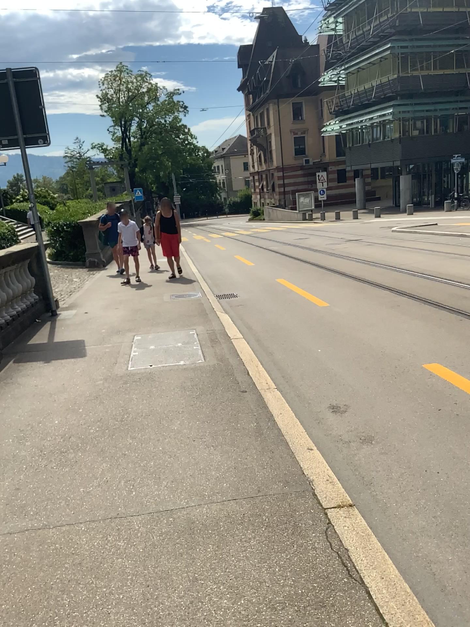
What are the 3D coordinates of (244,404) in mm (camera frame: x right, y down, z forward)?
(80, 714, 3834)

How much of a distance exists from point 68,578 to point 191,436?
4.38 feet

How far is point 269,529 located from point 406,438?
4.38 feet

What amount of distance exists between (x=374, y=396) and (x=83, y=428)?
2.17 m

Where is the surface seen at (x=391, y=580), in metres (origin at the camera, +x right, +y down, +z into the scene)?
(0.60, 1.05, 2.01)

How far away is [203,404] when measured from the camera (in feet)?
12.8

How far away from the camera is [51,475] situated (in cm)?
299

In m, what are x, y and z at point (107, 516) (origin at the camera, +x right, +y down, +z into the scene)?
(-0.61, 1.02, 2.54)

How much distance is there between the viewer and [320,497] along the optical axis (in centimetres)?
256

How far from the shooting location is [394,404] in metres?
3.86

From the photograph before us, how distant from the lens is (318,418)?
3.74m

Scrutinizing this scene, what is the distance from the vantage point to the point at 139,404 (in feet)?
13.2

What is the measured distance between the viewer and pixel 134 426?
3602 mm

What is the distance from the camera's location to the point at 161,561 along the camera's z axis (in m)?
2.19

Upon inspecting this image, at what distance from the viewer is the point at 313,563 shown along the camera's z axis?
83.2 inches

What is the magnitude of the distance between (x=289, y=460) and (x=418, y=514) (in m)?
0.75

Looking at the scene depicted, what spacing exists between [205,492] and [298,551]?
2.15 feet
